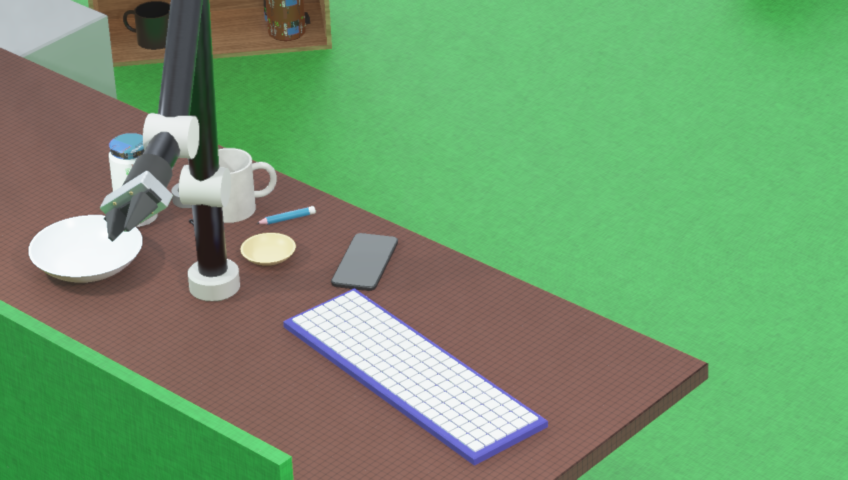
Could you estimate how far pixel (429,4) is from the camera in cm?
593 cm
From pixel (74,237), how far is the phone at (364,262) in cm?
45 cm
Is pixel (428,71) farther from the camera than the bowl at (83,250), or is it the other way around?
pixel (428,71)
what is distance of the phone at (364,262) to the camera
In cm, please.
370 cm
